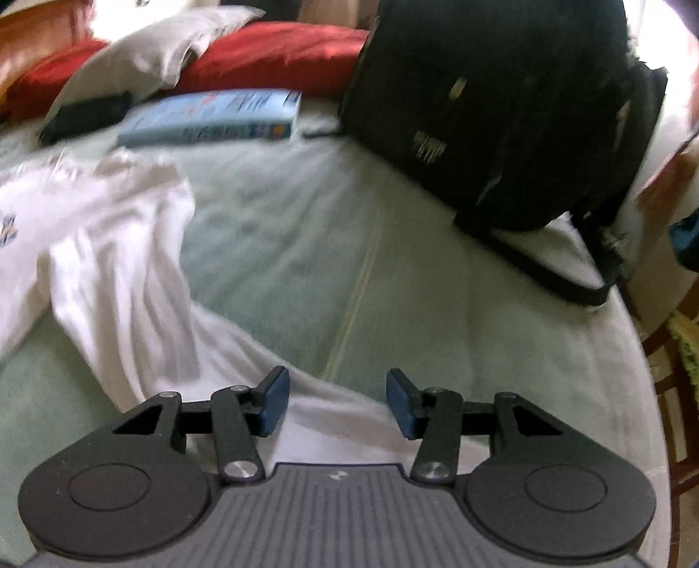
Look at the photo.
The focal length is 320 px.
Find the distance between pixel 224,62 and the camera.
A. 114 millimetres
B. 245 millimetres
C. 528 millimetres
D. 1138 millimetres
C.

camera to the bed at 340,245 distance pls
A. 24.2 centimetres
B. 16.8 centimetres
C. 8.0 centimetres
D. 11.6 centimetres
A.

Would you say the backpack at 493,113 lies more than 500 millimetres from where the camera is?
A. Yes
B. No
B.

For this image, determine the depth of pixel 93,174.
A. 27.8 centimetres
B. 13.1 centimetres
A.

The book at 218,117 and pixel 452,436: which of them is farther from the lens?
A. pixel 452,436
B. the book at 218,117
B.

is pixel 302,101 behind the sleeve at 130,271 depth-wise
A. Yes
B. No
A.

